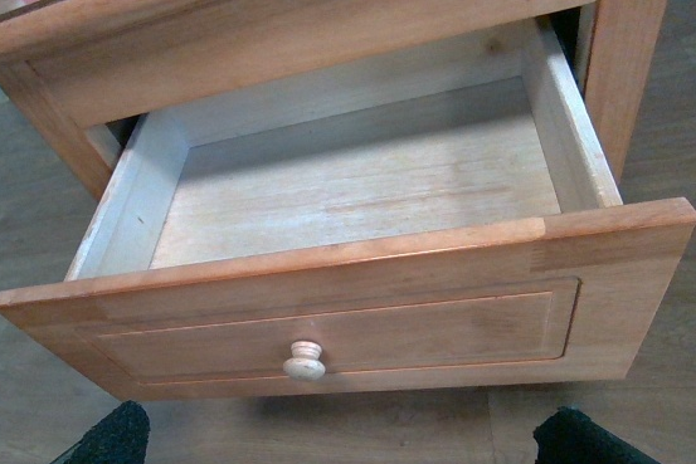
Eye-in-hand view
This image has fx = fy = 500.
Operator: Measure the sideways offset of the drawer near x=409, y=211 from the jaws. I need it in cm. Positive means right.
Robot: 8.1
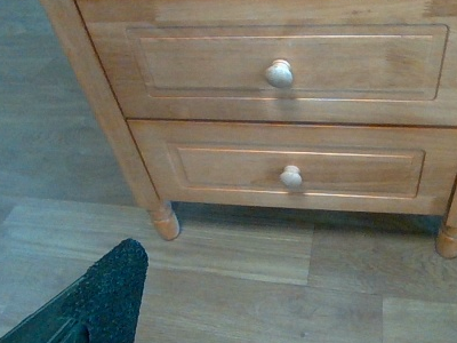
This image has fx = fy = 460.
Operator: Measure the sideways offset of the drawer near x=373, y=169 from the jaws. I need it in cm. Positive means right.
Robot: 9.9
